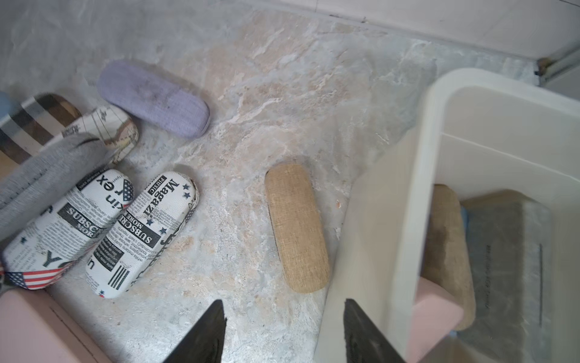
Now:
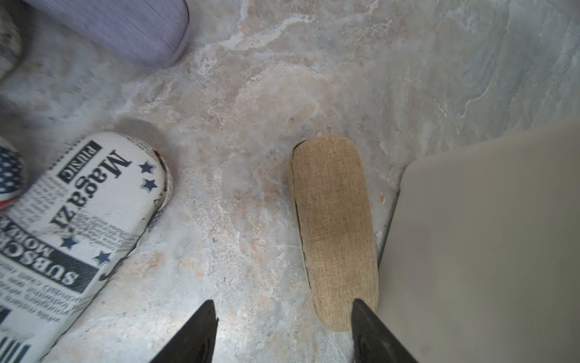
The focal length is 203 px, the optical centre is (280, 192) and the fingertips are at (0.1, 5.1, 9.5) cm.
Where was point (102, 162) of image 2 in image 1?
[166, 185]
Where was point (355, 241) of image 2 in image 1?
[304, 226]
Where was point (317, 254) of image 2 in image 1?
[279, 234]
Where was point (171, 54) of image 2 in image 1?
[200, 131]
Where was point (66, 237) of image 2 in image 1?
[149, 219]
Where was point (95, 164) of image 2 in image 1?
[163, 185]
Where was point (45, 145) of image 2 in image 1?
[142, 180]
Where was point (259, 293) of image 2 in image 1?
[249, 267]
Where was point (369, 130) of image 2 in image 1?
[324, 158]
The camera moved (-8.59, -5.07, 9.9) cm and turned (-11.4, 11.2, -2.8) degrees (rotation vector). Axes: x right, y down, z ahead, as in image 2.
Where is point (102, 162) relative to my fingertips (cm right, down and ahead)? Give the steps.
Match in image 1: (166, 185)
Lens distortion: small
With the camera's turn undone = (166, 185) rotated by (11.4, -11.2, 2.8) degrees = (103, 132)
Disparity in y = 132 − 162 = -30 px
Pixels from centre = 132 − 192 = -60 px
Depth = (focal length × move down − pixels from centre × move ahead) ÷ disparity = (203 × (-5.07) − (-60) × 9.9) ÷ (-30) = (-1029.21 − (-594)) ÷ (-30) = -435.21 ÷ (-30) = 14.5 cm
Right of the camera = (x − centre x) × depth ÷ focal length = (102 − 280) × 14.5 ÷ 203 = -12.7 cm
Down from the camera = (y − centre y) × depth ÷ focal length = (162 − 192) × 14.5 ÷ 203 = -2.1 cm
Offset = (right, down, depth) − fingertips = (-12.7, -2.1, 14.5) − (0.1, 5.1, 9.5) = (-12.8, -7.2, 5.0) cm
Between the fingers? no
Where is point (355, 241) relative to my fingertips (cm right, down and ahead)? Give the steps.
Match in image 1: (304, 226)
Lens distortion: small
With the camera's turn undone = (304, 226) rotated by (11.4, -11.2, 2.8) degrees = (263, 185)
Disparity in x = 263 − 355 = -92 px
Pixels from centre = 263 − 280 = -17 px
Depth = (focal length × move right − pixels from centre × move ahead) ÷ disparity = (203 × (-8.59) − (-17) × 9.9) ÷ (-92) = (-1743.77 − (-168.3)) ÷ (-92) = -1575.47 ÷ (-92) = 17.1 cm
Right of the camera ≈ 6.2 cm
Down from the camera ≈ 3.9 cm
Offset = (right, down, depth) − fingertips = (6.2, 3.9, 17.1) − (0.1, 5.1, 9.5) = (6.1, -1.2, 7.6) cm
Between the fingers? no
